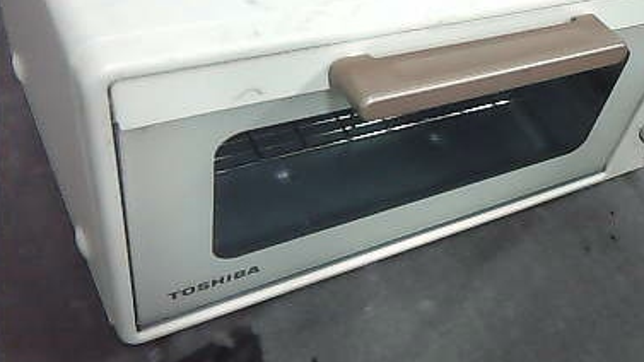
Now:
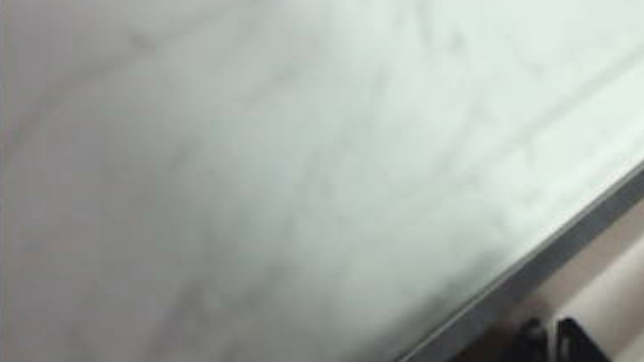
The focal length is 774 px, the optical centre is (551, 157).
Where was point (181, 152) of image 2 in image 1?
out of view
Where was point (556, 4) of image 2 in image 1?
out of view
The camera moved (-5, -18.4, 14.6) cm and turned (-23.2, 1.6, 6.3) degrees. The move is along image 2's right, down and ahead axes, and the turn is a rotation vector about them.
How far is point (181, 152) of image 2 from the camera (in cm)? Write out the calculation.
In image 1: out of view, so can't triangulate
Estimated depth ≈ 10.8 cm
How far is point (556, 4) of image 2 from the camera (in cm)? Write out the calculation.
In image 1: out of view, so can't triangulate
Estimated depth ≈ 13.4 cm
